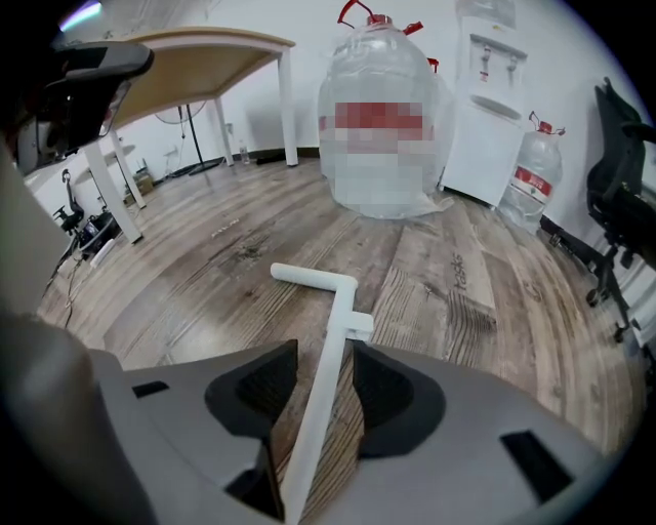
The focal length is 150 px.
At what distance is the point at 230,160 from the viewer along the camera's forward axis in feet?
3.810

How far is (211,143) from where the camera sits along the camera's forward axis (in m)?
1.425

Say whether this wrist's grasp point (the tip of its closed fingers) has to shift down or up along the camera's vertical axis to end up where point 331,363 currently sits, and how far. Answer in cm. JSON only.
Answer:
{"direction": "down", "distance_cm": 3.0}

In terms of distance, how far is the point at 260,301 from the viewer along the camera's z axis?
19.9cm

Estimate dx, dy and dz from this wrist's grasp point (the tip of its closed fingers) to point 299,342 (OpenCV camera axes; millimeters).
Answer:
(-26, 32, 55)

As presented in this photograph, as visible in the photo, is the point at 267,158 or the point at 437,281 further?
the point at 267,158

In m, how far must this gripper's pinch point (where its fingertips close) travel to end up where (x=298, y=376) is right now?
0.069

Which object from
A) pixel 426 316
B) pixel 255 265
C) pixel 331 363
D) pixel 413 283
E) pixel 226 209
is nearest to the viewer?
pixel 331 363

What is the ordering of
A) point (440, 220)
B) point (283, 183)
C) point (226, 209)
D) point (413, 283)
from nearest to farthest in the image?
point (413, 283) → point (440, 220) → point (226, 209) → point (283, 183)

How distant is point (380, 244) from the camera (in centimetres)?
28.6

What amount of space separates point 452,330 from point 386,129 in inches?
14.04

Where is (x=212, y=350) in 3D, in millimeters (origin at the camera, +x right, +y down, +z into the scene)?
(-141, 100, 148)

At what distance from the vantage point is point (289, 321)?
0.180m

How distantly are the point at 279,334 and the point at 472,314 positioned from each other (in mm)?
267

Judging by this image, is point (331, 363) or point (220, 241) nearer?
point (331, 363)

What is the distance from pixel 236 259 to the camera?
0.847 feet

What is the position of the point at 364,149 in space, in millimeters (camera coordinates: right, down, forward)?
(71, -243, 271)

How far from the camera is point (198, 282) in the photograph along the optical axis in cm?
22.0

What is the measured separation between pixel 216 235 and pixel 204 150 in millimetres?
2550

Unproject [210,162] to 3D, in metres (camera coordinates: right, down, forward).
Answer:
(-1.728, -1.518, 1.669)

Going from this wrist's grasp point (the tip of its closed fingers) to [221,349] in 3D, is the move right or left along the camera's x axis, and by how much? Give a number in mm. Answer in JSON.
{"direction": "left", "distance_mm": 121}

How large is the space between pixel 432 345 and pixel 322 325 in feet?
0.438

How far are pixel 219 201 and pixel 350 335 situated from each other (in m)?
0.642

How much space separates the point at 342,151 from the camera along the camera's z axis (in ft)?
0.987

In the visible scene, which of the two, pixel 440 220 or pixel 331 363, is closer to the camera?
pixel 331 363

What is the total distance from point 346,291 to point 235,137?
2049mm

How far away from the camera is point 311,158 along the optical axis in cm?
104.6
